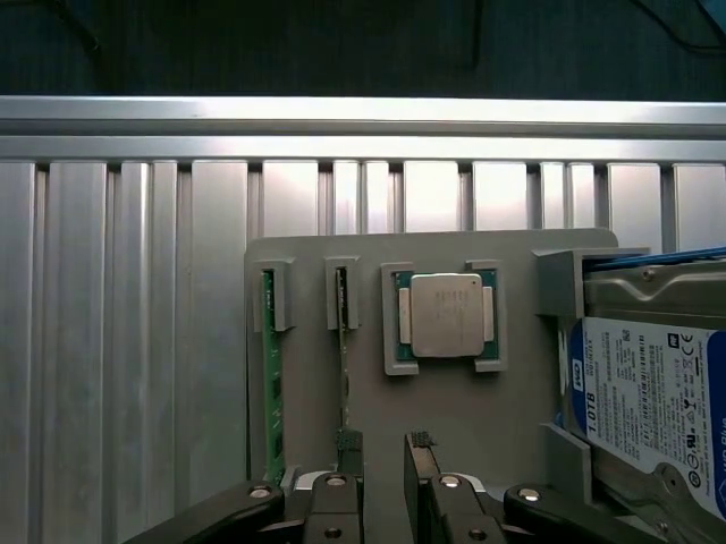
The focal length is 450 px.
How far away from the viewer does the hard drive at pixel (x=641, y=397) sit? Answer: 6.8 inches
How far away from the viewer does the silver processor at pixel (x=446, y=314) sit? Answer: 9.1 inches
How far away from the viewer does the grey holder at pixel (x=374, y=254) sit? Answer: 9.7 inches
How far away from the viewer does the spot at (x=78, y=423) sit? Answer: 9.6 inches
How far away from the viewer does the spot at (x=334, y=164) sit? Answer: 10.0 inches
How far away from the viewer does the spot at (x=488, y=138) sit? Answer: 10.2 inches
